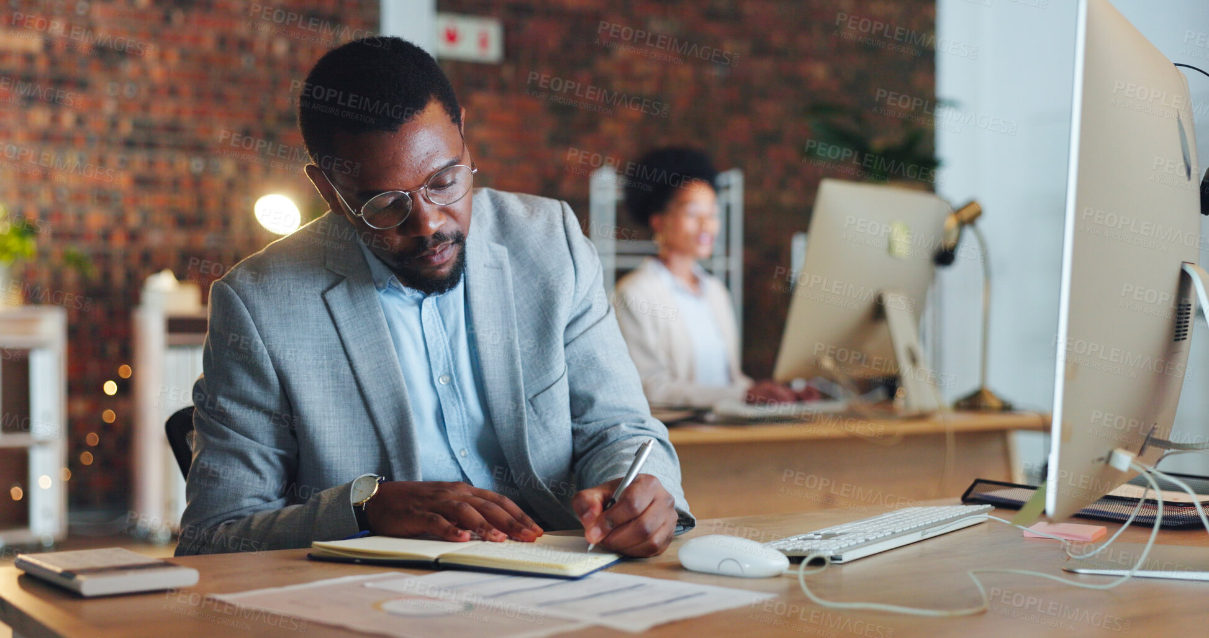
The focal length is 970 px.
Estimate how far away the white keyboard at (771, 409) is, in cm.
255.9
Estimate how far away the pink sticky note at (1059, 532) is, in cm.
118.2
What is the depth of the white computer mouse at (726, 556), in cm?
95.7
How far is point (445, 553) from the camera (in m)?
1.01
